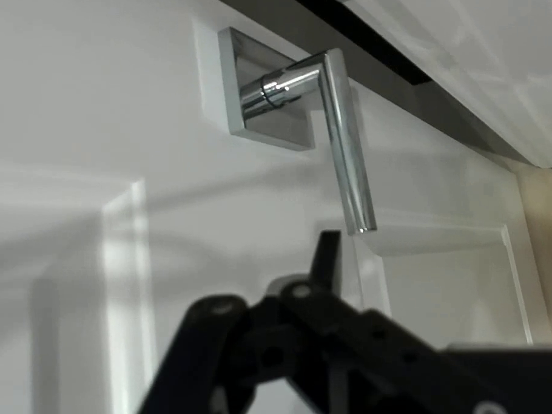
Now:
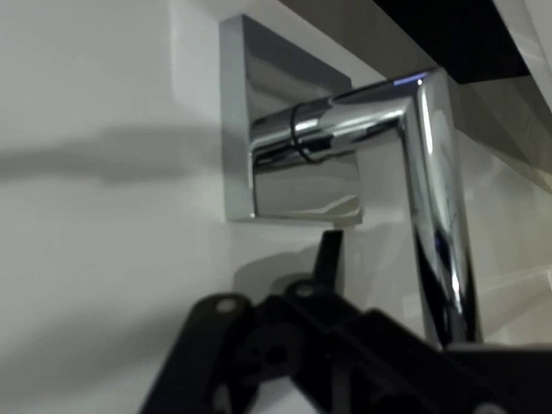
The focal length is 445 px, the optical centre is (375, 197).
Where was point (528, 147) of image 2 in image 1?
[477, 133]
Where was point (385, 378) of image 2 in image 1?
on the gripper
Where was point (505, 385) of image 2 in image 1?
on the gripper
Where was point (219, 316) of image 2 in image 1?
on the gripper
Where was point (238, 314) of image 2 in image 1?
on the gripper
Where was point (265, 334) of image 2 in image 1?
on the gripper
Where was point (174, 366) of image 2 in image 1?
on the gripper
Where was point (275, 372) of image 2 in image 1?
on the gripper
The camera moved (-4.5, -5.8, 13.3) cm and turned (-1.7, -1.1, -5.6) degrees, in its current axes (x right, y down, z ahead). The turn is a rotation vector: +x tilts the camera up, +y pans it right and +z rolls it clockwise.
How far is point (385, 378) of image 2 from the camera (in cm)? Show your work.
In image 1: it moves with the camera, so can't triangulate
Depth by eye ≈ 8.1 cm
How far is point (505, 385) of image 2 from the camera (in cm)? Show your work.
In image 1: it moves with the camera, so can't triangulate
Depth by eye ≈ 8.4 cm
